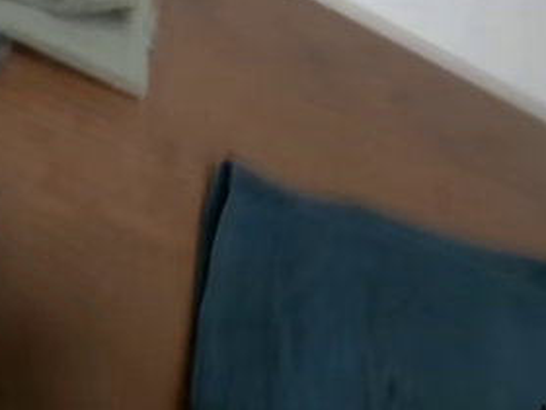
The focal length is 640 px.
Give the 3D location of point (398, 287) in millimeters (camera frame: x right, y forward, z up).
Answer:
(80, 413, -53)

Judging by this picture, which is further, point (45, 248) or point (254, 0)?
point (254, 0)

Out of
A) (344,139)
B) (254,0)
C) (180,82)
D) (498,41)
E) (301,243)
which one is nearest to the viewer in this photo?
(301,243)

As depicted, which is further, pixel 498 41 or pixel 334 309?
pixel 498 41

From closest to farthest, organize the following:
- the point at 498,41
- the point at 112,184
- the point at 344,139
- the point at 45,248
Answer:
the point at 45,248 → the point at 112,184 → the point at 344,139 → the point at 498,41

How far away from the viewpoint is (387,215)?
45.5 centimetres

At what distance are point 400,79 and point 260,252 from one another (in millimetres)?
304

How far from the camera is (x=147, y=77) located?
1.299ft

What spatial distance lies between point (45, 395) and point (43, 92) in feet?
0.58

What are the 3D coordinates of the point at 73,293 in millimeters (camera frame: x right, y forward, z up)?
(-93, 290, -41)

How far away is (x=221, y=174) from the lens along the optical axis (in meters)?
0.39

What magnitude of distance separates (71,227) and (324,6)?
1.264 feet

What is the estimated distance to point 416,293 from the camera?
16.43 inches

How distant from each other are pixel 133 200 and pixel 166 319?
0.07 m

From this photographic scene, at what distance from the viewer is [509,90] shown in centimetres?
69.1

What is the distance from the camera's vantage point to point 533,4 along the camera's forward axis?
61.3 centimetres

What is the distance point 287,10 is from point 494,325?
313 mm

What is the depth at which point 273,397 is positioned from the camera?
1.022 feet

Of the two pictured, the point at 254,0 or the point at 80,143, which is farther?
the point at 254,0

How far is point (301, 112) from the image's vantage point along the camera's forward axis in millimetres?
477

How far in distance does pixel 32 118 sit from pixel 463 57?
46.8cm

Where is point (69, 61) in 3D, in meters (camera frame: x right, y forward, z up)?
(-0.119, 0.362, 0.083)

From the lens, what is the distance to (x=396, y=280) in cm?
41.5
